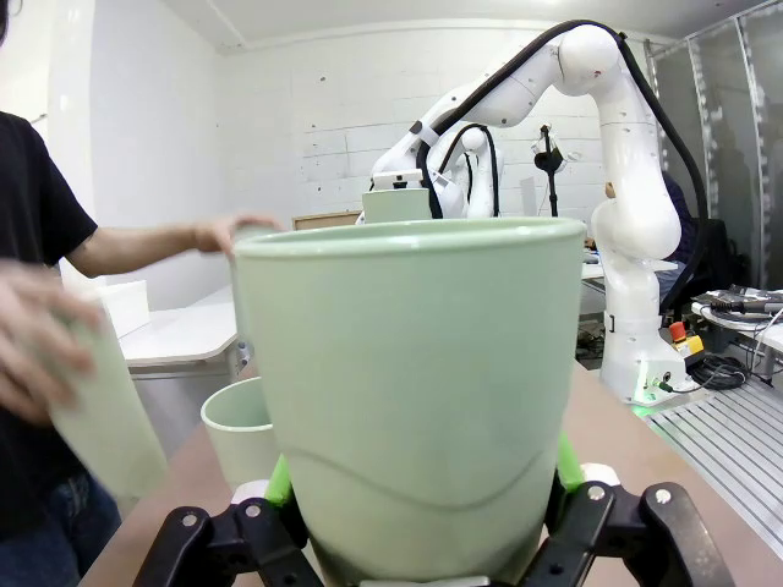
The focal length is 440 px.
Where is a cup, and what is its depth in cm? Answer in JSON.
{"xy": [414, 341], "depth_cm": 7.1}
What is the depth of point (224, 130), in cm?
332.7
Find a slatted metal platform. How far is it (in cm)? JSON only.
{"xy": [727, 433], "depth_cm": 61.4}
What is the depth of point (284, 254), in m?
0.072
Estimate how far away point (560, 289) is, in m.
0.078
